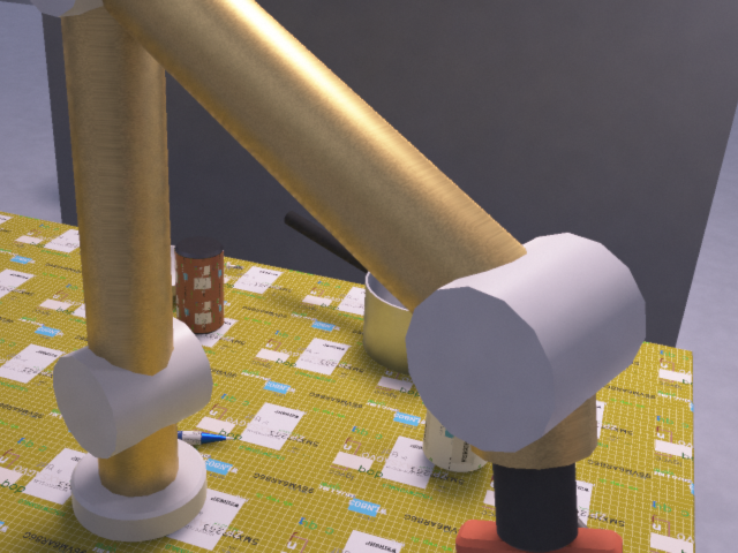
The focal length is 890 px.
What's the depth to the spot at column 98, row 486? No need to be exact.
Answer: 88 centimetres
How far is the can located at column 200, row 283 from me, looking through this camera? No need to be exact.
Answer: 118 centimetres
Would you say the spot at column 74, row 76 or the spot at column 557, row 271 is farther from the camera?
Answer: the spot at column 74, row 76
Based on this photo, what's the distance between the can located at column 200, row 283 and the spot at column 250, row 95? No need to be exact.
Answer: 63 centimetres
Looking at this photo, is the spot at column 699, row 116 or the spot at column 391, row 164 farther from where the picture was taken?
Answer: the spot at column 699, row 116
